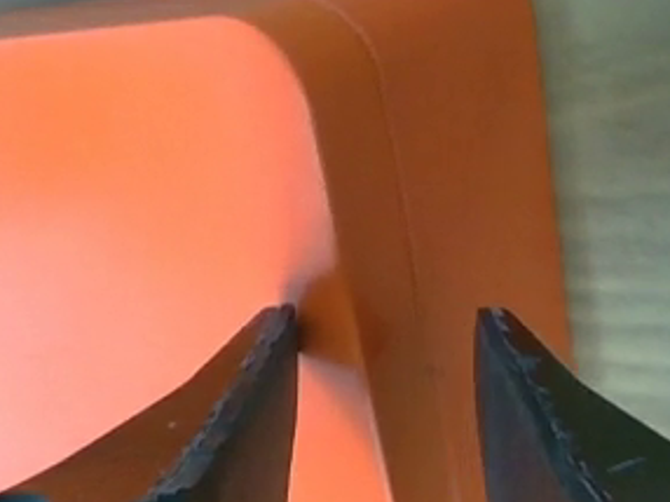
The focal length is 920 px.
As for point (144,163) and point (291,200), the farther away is point (144,163).
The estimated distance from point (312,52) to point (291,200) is 0.9 inches.
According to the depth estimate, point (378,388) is 5.7 inches from the camera.
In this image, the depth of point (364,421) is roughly 5.7 inches.
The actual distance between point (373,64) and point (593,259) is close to 2.9 inches.
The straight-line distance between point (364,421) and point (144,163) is 2.3 inches.
